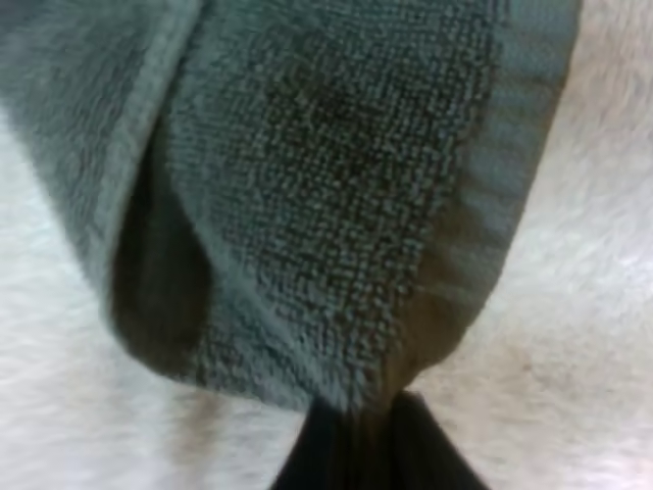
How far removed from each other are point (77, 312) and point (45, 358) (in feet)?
0.07

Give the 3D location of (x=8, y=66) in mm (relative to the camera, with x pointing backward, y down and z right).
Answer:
(-138, -42, -73)

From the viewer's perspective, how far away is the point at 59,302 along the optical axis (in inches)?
8.04

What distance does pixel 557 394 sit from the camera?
0.20 metres

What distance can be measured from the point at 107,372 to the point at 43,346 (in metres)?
0.04

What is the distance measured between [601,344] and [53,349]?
0.581 feet

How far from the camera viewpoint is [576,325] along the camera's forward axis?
0.639 ft

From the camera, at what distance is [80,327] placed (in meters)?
0.20

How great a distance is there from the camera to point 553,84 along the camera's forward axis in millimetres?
132

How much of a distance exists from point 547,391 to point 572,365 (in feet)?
0.04

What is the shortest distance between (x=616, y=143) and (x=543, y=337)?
0.205 ft

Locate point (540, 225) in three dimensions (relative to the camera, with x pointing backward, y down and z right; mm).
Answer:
(-190, -9, 61)

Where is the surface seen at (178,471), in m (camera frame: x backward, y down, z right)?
(-0.211, 0.073, -0.055)

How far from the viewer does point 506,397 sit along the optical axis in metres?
0.20

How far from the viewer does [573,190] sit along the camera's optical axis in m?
0.19

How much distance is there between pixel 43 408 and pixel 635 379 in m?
0.19

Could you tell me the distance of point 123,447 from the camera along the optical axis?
0.21 meters

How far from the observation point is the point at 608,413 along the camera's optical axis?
7.82 inches
